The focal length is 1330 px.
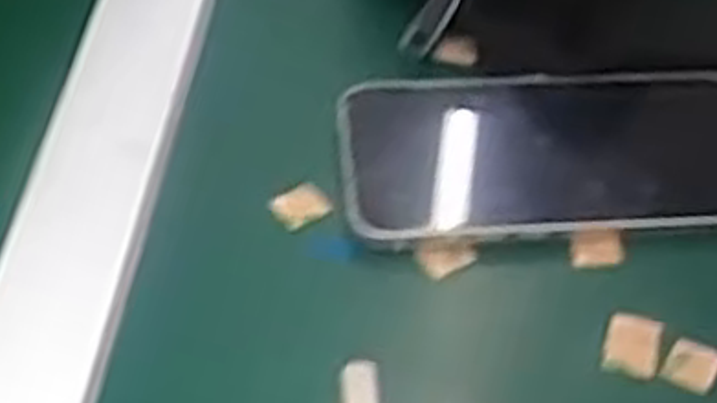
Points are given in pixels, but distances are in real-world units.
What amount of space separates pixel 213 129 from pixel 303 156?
0.136 ft

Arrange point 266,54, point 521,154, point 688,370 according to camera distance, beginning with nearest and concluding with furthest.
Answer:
point 688,370 < point 521,154 < point 266,54

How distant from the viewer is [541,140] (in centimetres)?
45.9

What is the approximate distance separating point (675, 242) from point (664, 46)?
0.283 feet

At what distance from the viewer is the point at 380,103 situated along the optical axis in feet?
1.534

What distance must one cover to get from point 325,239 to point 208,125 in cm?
16.3

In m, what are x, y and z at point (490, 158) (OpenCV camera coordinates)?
(0.045, -0.015, 0.448)

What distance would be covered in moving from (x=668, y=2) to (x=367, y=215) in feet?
0.491

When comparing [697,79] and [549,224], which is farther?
[697,79]

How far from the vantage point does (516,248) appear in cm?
43.3

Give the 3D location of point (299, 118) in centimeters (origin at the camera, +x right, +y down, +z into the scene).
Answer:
(-2.5, -3.6, 58.9)

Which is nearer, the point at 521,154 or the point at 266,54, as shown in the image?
the point at 521,154

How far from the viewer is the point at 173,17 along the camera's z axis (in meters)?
0.554

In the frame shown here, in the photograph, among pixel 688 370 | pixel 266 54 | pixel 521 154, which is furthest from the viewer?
pixel 266 54

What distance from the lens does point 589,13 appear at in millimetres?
485

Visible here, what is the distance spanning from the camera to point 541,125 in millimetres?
464

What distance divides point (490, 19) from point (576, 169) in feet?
0.245

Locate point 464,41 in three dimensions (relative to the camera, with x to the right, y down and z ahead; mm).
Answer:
(40, -60, 498)

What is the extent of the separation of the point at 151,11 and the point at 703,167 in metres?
0.234

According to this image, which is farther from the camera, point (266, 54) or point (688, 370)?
point (266, 54)

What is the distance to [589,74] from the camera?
483mm

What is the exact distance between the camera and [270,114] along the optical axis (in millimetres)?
587

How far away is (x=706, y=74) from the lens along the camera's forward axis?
0.484 meters
